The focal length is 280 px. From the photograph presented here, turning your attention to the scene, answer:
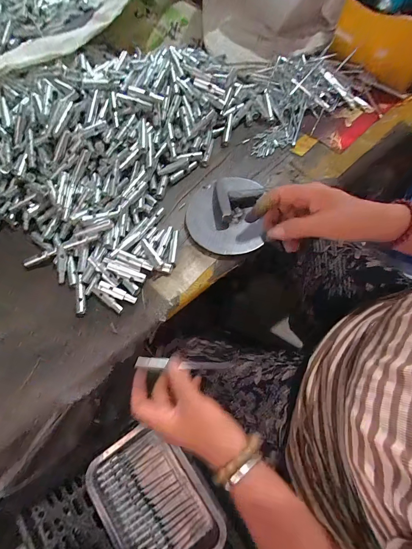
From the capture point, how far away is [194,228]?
392mm

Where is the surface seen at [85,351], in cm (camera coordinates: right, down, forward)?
(-14.6, 9.3, 34.4)

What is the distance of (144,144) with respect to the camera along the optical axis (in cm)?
40.2

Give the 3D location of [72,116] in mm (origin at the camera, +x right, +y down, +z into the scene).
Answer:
(-191, -226, 406)

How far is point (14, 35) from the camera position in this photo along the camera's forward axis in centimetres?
57.0

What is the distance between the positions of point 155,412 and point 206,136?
404mm

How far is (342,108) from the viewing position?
0.482 meters

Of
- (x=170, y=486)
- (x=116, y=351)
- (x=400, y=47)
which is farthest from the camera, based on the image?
(x=170, y=486)

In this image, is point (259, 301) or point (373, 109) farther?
point (259, 301)

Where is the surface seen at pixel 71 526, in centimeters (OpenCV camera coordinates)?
(-27.3, 51.1, 57.6)

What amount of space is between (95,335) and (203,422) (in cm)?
16.4

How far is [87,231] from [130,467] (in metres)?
0.499

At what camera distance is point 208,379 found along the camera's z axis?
46.7cm

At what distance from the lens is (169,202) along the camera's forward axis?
41.8 centimetres

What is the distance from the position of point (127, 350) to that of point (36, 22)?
0.717 meters

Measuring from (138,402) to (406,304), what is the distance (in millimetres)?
332

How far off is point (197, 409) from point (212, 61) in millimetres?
530

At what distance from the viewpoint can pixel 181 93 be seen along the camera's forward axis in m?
0.448

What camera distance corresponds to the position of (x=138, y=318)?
0.352 m

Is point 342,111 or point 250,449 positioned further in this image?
point 342,111

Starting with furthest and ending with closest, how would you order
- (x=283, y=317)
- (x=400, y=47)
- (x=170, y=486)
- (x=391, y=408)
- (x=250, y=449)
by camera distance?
(x=283, y=317) > (x=170, y=486) > (x=400, y=47) > (x=250, y=449) > (x=391, y=408)

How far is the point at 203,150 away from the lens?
44.8 centimetres

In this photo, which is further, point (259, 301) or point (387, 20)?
point (259, 301)
